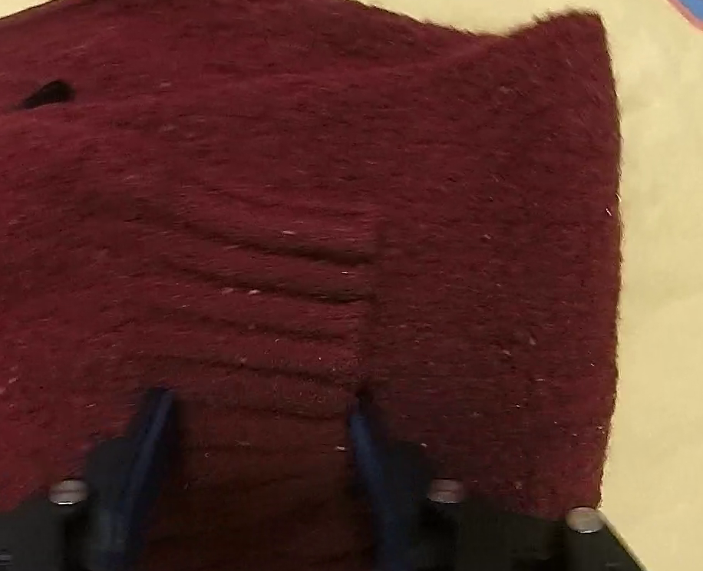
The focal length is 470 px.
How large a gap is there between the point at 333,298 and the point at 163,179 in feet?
0.176

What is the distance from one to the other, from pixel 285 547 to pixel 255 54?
0.466 feet

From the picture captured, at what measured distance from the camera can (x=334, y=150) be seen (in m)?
0.126

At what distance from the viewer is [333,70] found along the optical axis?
0.132 meters

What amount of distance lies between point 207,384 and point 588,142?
4.83 inches

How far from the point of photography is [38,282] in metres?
0.103

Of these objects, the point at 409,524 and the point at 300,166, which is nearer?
the point at 409,524

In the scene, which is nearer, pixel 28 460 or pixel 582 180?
pixel 28 460

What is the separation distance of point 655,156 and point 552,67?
8.0cm

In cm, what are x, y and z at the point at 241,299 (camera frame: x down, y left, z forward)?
(0.3, 2.7, 11.3)

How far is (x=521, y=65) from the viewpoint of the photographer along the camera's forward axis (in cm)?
12.4

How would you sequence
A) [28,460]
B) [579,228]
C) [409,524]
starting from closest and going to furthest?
1. [409,524]
2. [28,460]
3. [579,228]

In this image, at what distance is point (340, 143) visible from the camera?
126 mm

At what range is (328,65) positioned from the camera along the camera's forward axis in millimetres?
136

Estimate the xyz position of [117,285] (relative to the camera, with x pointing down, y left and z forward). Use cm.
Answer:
(0.0, 5.8, 10.8)

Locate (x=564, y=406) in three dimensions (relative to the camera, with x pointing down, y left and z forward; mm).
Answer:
(32, -58, 116)

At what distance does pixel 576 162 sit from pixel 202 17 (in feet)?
0.414

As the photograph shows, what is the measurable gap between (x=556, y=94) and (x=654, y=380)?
106 millimetres

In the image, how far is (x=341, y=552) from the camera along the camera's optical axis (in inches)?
4.23

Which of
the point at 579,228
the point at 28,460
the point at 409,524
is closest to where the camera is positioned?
the point at 409,524

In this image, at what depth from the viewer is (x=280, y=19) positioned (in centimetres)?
13.6

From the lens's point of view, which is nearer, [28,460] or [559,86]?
[28,460]

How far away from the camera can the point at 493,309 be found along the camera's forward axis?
11.8 centimetres
